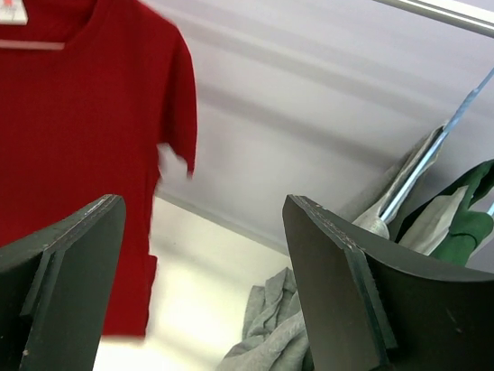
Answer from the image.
the t-shirt at (30, 134) side-to-side offset (millimetres; count right as positive) = -192
the grey garment at (274, 344) side-to-side offset (millimetres; use signs: + is right) = +61
the t-shirt at (30, 134) distance along gripper axis (millimetres) = 188
